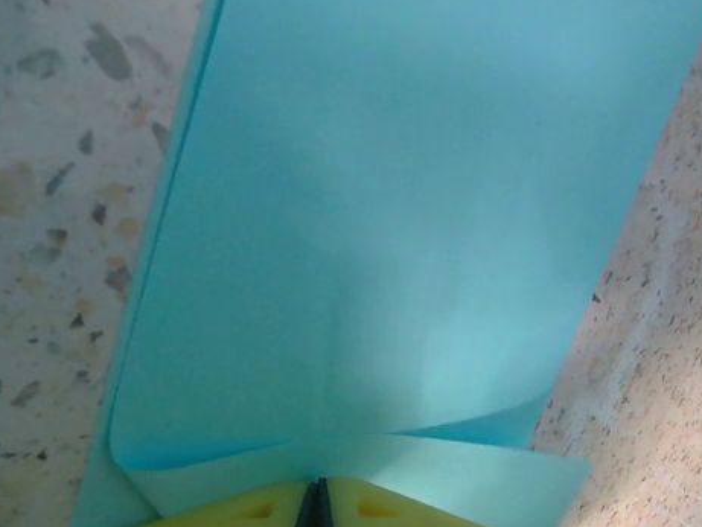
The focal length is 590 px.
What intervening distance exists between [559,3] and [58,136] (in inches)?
2.89

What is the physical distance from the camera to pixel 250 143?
0.213 ft

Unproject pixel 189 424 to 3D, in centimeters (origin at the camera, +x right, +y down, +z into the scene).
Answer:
(-2.0, 2.0, 7.2)

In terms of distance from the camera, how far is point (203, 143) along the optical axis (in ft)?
0.20

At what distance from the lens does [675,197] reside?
13.7cm

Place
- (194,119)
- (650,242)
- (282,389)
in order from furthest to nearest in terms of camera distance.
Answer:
(650,242), (282,389), (194,119)

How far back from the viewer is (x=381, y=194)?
3.17 inches

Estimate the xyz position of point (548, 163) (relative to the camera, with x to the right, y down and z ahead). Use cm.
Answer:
(3.3, -1.6, 10.2)

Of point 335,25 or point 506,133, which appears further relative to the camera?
point 506,133

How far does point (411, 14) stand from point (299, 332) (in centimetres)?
4.2

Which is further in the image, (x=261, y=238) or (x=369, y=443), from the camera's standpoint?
(x=369, y=443)

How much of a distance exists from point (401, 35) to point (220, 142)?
2.7 cm

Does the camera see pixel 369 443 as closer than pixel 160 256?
No

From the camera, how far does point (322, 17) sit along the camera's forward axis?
6.5 centimetres

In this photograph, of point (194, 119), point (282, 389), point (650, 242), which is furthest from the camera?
point (650, 242)

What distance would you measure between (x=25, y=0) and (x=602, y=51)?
0.09 metres

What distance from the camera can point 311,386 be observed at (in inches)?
3.32

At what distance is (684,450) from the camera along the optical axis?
0.21m

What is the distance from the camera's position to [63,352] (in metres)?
0.06

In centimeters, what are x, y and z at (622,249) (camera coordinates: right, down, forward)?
(5.7, -0.3, 12.9)

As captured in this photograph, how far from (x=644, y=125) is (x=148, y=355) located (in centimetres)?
10.1

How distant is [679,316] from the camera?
163 millimetres

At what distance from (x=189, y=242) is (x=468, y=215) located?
0.153 ft
